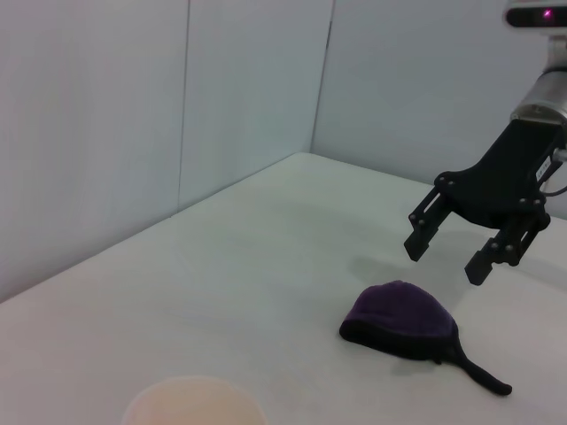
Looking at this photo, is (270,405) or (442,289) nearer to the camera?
(270,405)

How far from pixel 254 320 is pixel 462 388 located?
182 mm

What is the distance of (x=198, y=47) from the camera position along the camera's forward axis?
23.03 inches

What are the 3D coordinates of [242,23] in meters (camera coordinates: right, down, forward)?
(-0.042, -0.228, 0.644)

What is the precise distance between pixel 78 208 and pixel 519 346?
0.434 metres

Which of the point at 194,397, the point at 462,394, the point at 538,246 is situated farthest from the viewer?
the point at 538,246

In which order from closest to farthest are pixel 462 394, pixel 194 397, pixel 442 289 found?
pixel 194 397
pixel 462 394
pixel 442 289

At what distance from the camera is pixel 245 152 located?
0.757m

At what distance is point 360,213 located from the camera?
74.0 cm

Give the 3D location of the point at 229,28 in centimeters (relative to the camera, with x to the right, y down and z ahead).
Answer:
(-5.6, -21.4, 62.3)

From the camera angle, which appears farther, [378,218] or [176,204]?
[378,218]

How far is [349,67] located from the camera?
34.69 inches

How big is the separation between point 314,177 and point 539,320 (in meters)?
0.390

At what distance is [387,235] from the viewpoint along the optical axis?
688 mm

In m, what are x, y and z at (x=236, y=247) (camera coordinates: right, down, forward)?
(-0.047, 0.036, 0.603)

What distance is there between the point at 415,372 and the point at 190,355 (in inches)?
7.36

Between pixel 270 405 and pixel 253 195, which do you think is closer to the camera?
pixel 270 405

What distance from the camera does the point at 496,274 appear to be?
0.635 meters

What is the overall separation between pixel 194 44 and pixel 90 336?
319 millimetres

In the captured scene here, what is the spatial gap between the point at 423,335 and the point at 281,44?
449 millimetres

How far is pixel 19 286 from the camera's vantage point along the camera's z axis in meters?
0.481

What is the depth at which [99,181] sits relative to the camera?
1.714ft

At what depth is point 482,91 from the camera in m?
0.808
